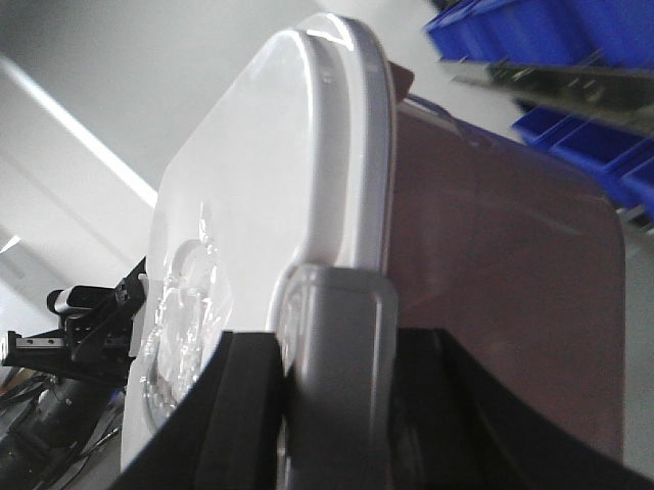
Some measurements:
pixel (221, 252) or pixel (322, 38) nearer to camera pixel (322, 38)
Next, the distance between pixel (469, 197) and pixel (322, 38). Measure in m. 0.070 metres
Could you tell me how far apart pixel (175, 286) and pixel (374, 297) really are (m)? 0.151 metres
